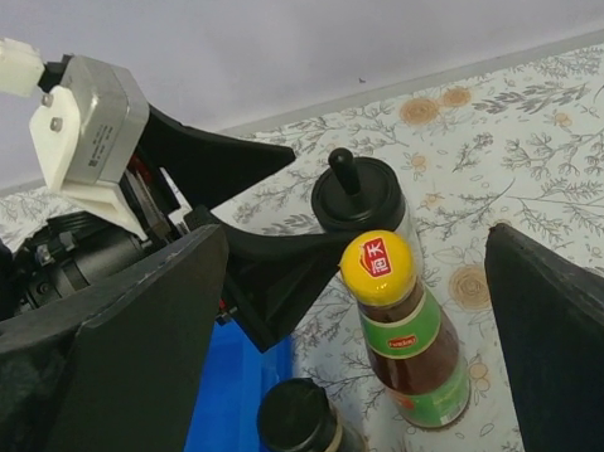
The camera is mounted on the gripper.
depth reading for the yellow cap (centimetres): 24
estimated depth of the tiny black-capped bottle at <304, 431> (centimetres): 28
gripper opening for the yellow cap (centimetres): 3
